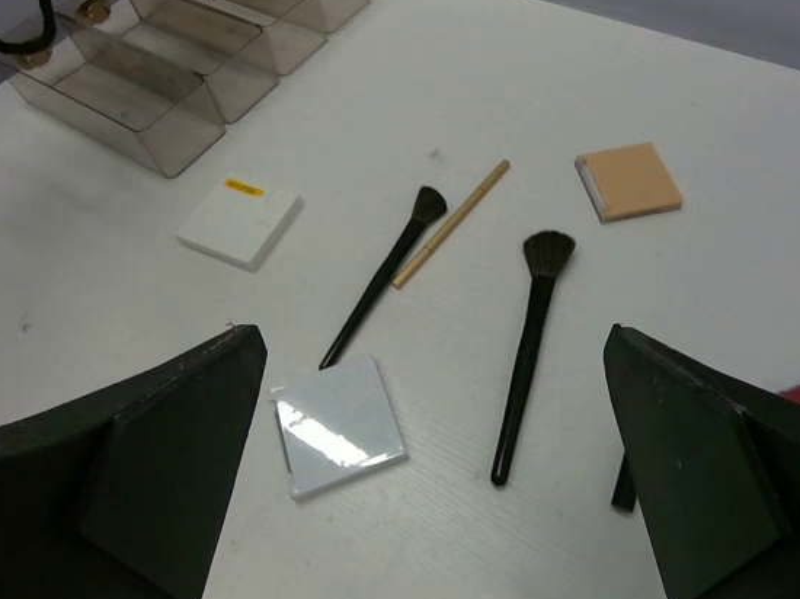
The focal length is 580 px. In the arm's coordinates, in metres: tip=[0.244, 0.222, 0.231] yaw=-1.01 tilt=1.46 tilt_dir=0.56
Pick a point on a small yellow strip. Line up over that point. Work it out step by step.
Small yellow strip: pixel (243, 185)
Spot straight below the gripper: (461, 513)
Gap right in the picture ≈ -0.176 m
Gap up in the picture ≈ 0.259 m
Picture right, in the arm's axes = (cos(yaw), sin(yaw)) = (cos(-1.01), sin(-1.01)) = (0.532, -0.847)
Picture up, in the arm's axes = (-sin(yaw), cos(yaw)) = (0.847, 0.532)
Move = gap right × picture right + gap up × picture up = -0.176 × (0.532, -0.847) + 0.259 × (0.847, 0.532) = (0.126, 0.287) m
Goal = tip + move = (0.244, 0.222) + (0.126, 0.287) = (0.370, 0.509) m
Length of the move = √(0.126² + 0.287²) = 0.313 m
Already lined up (within 0.02 m)? 0.313 ≥ 0.02, so no
